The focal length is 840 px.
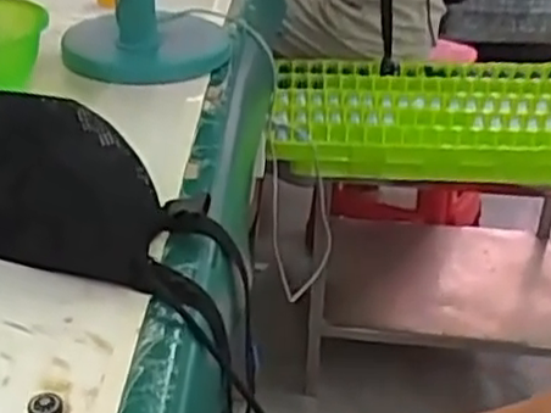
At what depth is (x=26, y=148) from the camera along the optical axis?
2.088ft

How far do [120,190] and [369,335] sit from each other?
38.96 inches

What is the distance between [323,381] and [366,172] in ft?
1.623

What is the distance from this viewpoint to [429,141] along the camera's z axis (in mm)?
1443

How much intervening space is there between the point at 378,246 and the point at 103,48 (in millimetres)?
1035

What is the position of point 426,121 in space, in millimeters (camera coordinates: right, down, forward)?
(270, -154, 1533)

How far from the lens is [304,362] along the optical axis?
170.0cm

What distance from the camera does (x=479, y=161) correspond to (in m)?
1.414

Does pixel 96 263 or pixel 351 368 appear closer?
pixel 96 263

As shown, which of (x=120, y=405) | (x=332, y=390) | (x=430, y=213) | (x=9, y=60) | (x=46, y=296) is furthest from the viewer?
(x=430, y=213)

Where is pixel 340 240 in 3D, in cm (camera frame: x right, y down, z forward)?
(13.9, 7.3, 181.6)

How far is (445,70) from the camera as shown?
69.80 inches

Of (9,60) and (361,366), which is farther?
(361,366)

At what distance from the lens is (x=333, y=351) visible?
170.2cm

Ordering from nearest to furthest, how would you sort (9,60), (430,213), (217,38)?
1. (9,60)
2. (217,38)
3. (430,213)

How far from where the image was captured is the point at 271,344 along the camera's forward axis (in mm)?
1708

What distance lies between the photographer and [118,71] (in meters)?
0.947

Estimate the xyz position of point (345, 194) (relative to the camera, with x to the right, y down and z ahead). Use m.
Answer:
(0.153, -0.027, 1.852)

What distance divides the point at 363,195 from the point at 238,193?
0.694 m

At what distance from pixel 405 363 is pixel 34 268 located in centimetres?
123.3

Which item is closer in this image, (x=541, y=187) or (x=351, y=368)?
(x=541, y=187)

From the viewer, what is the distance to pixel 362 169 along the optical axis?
1.400m

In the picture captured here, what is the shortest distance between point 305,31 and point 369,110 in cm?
29.7
